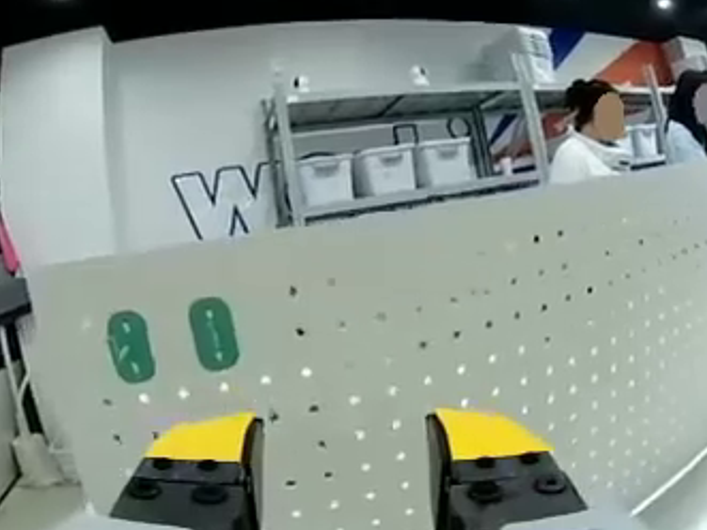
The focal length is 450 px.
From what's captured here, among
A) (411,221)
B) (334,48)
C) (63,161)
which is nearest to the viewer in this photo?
(411,221)

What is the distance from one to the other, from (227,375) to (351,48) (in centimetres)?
296.2

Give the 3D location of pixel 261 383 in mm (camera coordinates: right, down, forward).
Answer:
(-55, 74, 268)

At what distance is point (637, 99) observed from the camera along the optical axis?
2.980 meters

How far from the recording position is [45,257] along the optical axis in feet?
6.687

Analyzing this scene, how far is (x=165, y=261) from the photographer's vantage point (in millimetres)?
250

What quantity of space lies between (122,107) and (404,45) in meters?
1.967

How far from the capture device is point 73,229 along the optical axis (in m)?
2.086

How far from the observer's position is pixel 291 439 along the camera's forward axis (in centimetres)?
27.4

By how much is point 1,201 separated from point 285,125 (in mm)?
1695

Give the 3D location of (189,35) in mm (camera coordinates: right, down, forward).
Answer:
(-1062, -1453, 2491)

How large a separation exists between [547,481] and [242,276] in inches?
8.55

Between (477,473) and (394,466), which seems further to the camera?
(394,466)

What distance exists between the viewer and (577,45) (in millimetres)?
3387

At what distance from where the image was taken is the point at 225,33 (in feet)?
8.384

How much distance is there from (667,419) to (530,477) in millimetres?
445

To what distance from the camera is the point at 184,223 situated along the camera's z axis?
8.279ft

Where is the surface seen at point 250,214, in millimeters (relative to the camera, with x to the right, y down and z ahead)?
(-611, -293, 2633)

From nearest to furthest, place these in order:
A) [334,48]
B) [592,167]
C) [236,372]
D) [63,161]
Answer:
1. [236,372]
2. [592,167]
3. [63,161]
4. [334,48]

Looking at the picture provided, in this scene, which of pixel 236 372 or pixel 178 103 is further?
pixel 178 103

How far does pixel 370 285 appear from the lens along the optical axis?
283mm

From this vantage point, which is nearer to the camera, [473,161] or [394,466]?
[394,466]

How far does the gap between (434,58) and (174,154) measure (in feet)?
6.317
